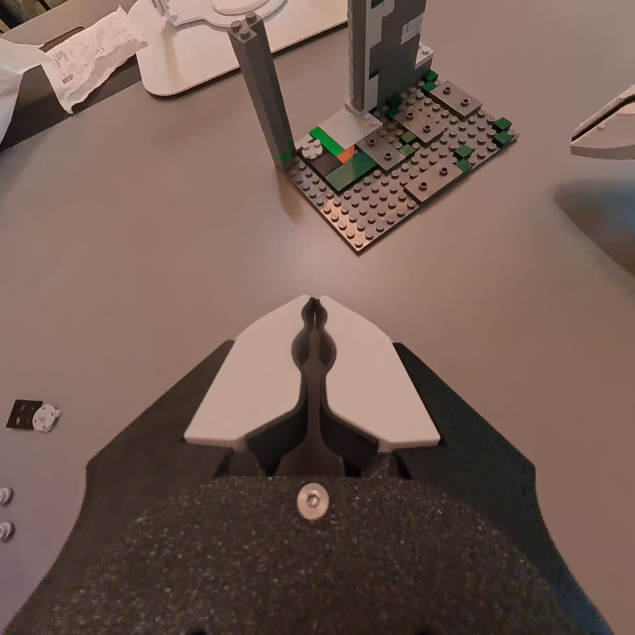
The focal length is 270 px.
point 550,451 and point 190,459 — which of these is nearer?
point 190,459

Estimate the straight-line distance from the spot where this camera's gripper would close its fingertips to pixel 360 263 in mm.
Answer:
41

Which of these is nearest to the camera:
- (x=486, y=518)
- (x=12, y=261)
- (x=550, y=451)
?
(x=486, y=518)

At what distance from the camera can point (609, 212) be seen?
0.149 meters

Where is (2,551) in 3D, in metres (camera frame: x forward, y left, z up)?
(0.140, 0.166, -0.123)

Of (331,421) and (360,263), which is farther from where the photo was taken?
(360,263)

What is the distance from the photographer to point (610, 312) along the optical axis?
134 millimetres

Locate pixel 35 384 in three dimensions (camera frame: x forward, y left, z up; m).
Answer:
(0.167, 0.177, -0.042)

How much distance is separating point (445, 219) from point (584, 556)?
169mm

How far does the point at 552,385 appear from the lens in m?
0.128

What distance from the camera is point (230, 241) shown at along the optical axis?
0.589 feet

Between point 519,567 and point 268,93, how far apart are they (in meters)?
0.195

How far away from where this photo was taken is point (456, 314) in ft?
0.475

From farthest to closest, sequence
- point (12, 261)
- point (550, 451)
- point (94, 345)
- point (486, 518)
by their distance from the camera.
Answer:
point (12, 261)
point (94, 345)
point (550, 451)
point (486, 518)

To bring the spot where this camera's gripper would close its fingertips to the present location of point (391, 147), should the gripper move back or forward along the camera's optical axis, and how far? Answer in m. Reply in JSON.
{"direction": "forward", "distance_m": 0.032}

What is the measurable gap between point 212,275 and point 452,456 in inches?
6.36

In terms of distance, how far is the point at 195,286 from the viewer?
173 mm

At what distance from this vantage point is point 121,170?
0.701ft

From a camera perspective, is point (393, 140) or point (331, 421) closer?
point (331, 421)

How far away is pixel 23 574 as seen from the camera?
0.446ft

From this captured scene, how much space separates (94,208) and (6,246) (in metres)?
0.074

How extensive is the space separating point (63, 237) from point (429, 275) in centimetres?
26.2

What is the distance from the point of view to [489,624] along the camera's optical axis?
3.7 centimetres

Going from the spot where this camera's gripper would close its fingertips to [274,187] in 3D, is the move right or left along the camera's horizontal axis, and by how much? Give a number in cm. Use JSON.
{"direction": "left", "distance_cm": 2.9}

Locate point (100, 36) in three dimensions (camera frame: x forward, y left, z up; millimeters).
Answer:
(261, 213, 276)

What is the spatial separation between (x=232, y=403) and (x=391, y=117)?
8.23 inches

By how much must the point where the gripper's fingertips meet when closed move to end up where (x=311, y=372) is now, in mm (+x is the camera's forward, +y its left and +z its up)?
(3, 2, -39)
